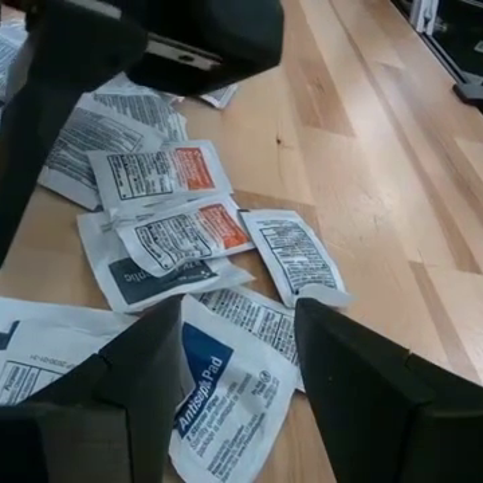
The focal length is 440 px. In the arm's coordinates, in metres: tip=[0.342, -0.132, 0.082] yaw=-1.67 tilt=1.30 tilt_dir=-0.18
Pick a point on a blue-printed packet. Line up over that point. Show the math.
Blue-printed packet: at (219, 389)
Spot straight below the gripper: (205, 392)
Error right in the picture ≈ 0.005 m
Error up in the picture ≈ 0.002 m
Picture right, in the arm's axes = (cos(yaw), sin(yaw)) = (cos(-1.67), sin(-1.67)) = (-0.099, -0.995)
Picture up, in the arm's axes = (-sin(yaw), cos(yaw)) = (0.995, -0.099)
Move = error right × picture right + error up × picture up = 0.005 × (-0.099, -0.995) + 0.002 × (0.995, -0.099) = (0.001, -0.005) m
Target = tip + move = (0.342, -0.132) + (0.001, -0.005) = (0.343, -0.137) m
Distance to move = √(0.001² + (-0.005)²) = 0.005 m
Lined up before the move (within 0.02 m)? 0.005 < 0.02, so yes
